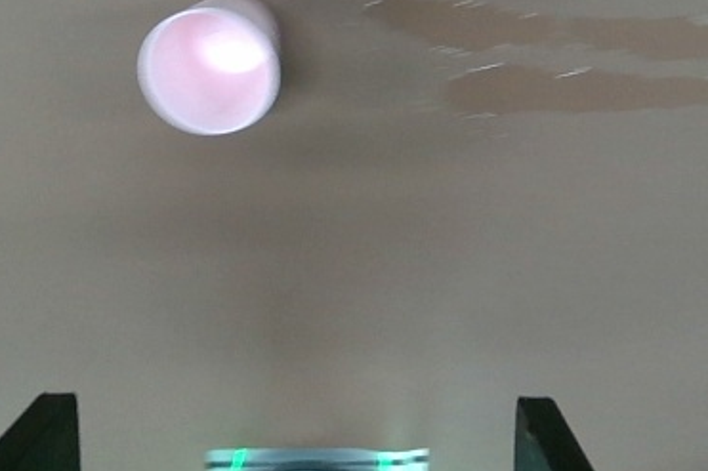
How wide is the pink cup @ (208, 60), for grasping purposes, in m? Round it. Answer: approx. 0.08 m
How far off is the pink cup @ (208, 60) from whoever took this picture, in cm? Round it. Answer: approx. 50 cm
